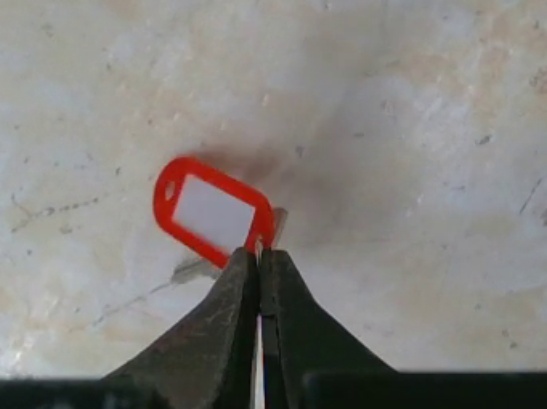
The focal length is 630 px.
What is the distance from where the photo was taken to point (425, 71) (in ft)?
0.535

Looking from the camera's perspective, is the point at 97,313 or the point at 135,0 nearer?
the point at 135,0

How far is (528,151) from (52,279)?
0.151 meters

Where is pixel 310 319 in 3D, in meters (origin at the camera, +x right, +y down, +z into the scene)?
(0.006, 0.018, 0.098)

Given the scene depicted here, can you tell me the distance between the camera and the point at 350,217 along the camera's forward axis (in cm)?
18.3

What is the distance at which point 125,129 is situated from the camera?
0.180 m

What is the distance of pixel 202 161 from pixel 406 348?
0.287 feet

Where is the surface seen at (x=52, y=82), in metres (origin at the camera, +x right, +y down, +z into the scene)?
(-0.063, -0.034, 0.176)

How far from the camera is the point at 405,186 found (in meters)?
0.178

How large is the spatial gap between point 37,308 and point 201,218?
0.250ft

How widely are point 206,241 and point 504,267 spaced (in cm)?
8.7

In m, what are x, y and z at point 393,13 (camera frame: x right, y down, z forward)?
(0.031, -0.049, 0.158)

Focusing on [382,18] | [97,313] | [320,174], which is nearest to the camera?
[382,18]

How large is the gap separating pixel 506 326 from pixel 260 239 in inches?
3.32

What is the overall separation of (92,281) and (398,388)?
0.179 meters

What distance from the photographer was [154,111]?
176 millimetres

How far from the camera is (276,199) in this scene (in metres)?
0.184

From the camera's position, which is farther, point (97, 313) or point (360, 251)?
point (97, 313)

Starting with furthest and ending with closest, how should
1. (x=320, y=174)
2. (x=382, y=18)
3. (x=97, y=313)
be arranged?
1. (x=97, y=313)
2. (x=320, y=174)
3. (x=382, y=18)

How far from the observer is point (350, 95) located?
0.168 meters

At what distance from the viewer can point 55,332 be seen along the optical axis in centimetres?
21.4

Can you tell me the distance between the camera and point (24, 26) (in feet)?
0.559

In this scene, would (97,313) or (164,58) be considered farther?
(97,313)
